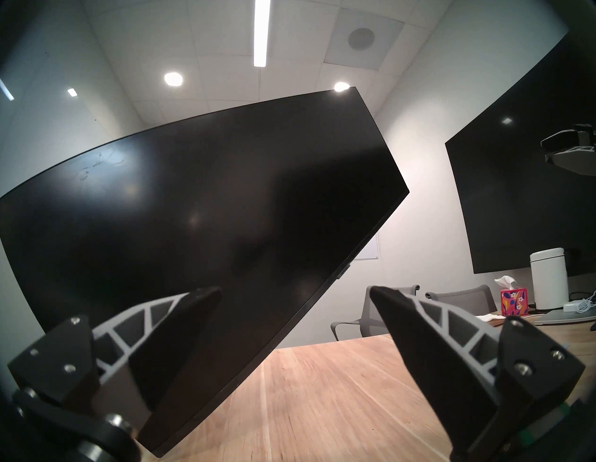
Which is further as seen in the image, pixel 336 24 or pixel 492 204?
pixel 336 24

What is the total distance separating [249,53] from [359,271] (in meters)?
2.616

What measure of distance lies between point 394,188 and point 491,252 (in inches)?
42.35

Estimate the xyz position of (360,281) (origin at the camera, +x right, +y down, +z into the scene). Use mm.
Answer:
(766, 620, 2800)

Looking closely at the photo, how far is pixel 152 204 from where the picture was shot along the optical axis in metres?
0.272

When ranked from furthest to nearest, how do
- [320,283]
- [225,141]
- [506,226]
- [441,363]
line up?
[506,226]
[320,283]
[225,141]
[441,363]

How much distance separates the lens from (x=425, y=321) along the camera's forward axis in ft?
0.239

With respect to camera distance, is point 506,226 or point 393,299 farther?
point 506,226

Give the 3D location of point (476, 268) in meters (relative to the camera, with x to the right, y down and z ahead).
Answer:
(1.130, 0.238, 1.331)

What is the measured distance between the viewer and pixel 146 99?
2.366 meters

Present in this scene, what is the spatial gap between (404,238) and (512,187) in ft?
4.204

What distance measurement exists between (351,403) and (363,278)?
8.365ft

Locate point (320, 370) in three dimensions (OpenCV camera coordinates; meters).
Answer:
(0.058, 0.357, 0.567)

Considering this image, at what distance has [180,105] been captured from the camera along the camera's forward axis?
2.527 meters

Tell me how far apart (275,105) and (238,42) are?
6.728 feet

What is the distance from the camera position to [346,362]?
1.996ft

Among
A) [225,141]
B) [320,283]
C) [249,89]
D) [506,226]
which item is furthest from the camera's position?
[249,89]

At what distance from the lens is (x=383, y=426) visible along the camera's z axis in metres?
0.298

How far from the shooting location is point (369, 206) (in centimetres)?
54.3

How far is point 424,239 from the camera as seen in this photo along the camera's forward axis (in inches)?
79.18

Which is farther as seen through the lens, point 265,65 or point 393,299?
point 265,65

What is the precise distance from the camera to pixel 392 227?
252.7 centimetres

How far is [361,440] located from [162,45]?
276.2cm
